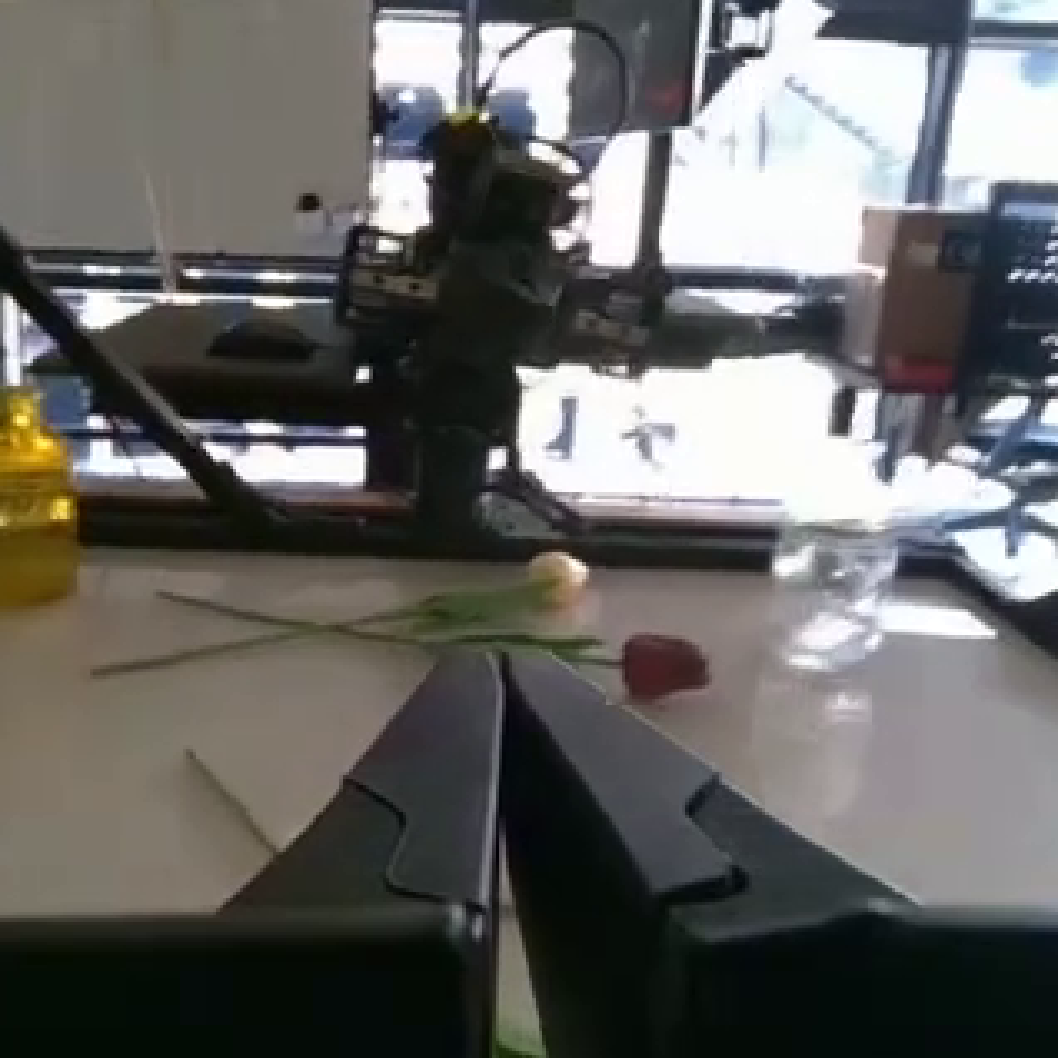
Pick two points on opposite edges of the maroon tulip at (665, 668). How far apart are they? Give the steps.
Actual span: about 4.3 cm
Edge pixels: (623, 668), (706, 668)
Apparent span = 706 - 623 = 83 px
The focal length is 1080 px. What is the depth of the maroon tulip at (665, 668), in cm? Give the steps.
Distance = focal length * actual span / apparent span = 1080 * 4.3 / 83 = 56.0 cm
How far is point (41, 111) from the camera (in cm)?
323.7
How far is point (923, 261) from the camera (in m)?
2.309
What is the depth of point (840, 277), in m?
2.625
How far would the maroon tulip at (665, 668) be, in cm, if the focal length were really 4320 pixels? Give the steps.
Distance = focal length * actual span / apparent span = 4320 * 4.3 / 83 = 223.8 cm
